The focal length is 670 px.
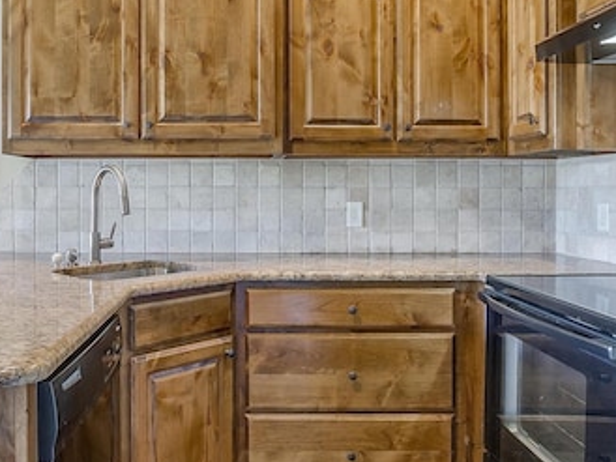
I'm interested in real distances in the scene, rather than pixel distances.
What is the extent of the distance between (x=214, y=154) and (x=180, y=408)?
901mm

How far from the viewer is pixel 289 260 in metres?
2.50

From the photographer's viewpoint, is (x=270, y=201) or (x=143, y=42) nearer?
(x=143, y=42)

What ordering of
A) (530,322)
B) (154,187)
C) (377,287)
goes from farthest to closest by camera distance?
(154,187) → (377,287) → (530,322)

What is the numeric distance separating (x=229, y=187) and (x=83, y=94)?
2.41 feet

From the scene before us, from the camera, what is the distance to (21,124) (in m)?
2.27

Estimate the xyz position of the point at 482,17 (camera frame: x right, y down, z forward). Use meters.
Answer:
(0.65, -0.81, 2.56)

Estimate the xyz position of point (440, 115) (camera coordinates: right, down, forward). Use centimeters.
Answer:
(49, -44, 256)

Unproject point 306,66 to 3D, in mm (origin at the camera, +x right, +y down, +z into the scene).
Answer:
(-11, -620, 2489)

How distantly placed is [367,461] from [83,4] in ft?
6.01

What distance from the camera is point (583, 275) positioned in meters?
2.12

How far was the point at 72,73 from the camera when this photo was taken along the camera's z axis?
2.27 meters

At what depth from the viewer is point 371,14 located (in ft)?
8.22

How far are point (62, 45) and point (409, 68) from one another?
127cm

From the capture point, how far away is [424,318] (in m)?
2.25

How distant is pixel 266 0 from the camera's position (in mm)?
2304

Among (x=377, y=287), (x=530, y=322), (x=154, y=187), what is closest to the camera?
(x=530, y=322)

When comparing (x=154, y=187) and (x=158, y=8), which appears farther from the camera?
(x=154, y=187)

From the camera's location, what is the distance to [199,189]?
9.01 ft

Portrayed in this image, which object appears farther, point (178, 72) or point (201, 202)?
point (201, 202)

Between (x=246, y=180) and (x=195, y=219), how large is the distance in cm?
27

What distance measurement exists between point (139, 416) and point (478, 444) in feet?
3.64

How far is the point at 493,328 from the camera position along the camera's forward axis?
83.2 inches
